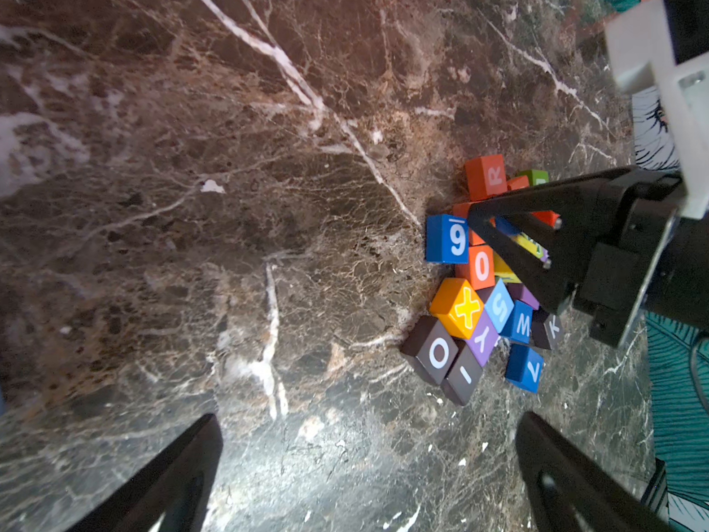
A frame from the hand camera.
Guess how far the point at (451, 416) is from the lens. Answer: Maybe 22.3 centimeters.
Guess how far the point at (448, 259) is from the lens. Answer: Maybe 19.8 centimeters.
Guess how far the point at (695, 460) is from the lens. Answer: Maybe 51.0 centimeters.
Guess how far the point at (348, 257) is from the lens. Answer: Maybe 17.5 centimeters.
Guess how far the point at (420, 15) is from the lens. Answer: Maybe 20.7 centimeters.
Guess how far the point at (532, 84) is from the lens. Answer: Maybe 29.3 centimeters.
